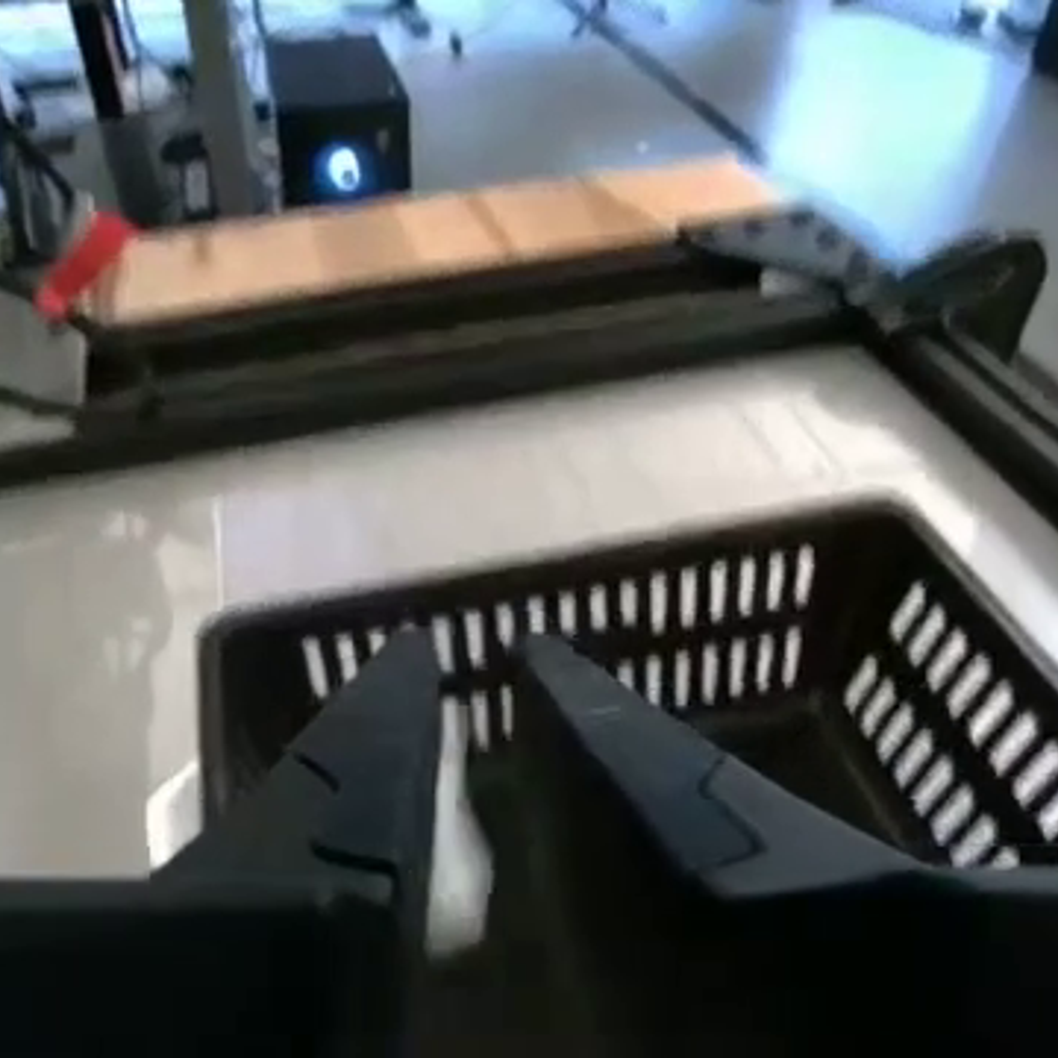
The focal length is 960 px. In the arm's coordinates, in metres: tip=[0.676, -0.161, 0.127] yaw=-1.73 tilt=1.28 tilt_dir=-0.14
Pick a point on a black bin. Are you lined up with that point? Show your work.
Black bin: pixel (938, 733)
Spot straight below the gripper: below the picture
Gap right in the picture ~ 0.095 m
Gap up in the picture ~ 0.054 m
Picture right, in the arm's axes = (cos(yaw), sin(yaw)) = (cos(-1.73), sin(-1.73)) = (-0.159, -0.987)
Picture up, in the arm's axes = (-sin(yaw), cos(yaw)) = (0.987, -0.159)
Move = gap right * picture right + gap up * picture up = 0.095 * (-0.159, -0.987) + 0.054 * (0.987, -0.159) = (0.038, -0.102) m
New position = tip + move = (0.676, -0.161) + (0.038, -0.102) = (0.714, -0.263) m
Distance to move = sqrt(0.038**2 + (-0.102)**2) = 0.109 m
Lined up (within 0.02 m)? 0.109 >= 0.02, so no
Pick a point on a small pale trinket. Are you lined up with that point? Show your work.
Small pale trinket: pixel (462, 853)
Spot straight below the gripper: below the picture
Gap right in the picture ~ -0.004 m
Gap up in the picture ~ 0.046 m
Picture right, in the arm's axes = (cos(yaw), sin(yaw)) = (cos(-1.73), sin(-1.73)) = (-0.159, -0.987)
Picture up, in the arm's axes = (-sin(yaw), cos(yaw)) = (0.987, -0.159)
Move = gap right * picture right + gap up * picture up = -0.004 * (-0.159, -0.987) + 0.046 * (0.987, -0.159) = (0.046, -0.003) m
New position = tip + move = (0.676, -0.161) + (0.046, -0.003) = (0.722, -0.164) m
Distance to move = sqrt(0.046**2 + (-0.003)**2) = 0.046 m
Lined up (within 0.02 m)? 0.046 >= 0.02, so no
